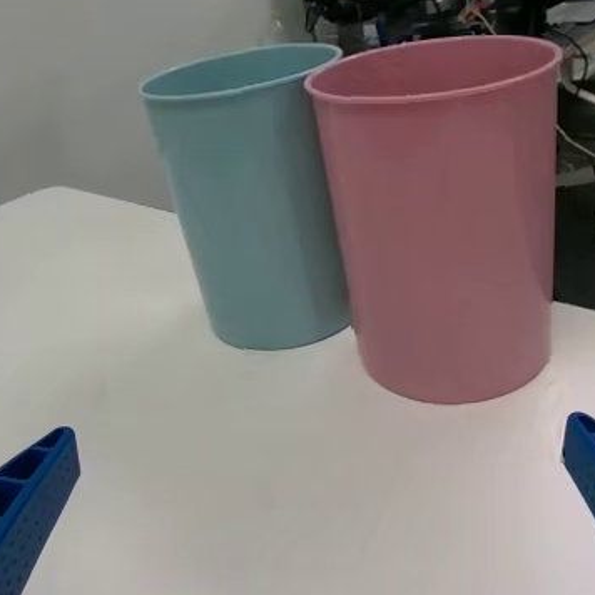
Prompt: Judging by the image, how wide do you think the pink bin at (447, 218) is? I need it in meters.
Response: About 0.143 m

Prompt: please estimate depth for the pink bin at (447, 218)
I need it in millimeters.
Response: About 391 mm

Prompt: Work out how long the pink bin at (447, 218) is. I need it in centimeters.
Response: About 26.7 cm

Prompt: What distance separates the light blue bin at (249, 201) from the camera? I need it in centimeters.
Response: About 48.7 cm

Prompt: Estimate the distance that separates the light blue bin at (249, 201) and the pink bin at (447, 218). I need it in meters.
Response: About 0.160 m

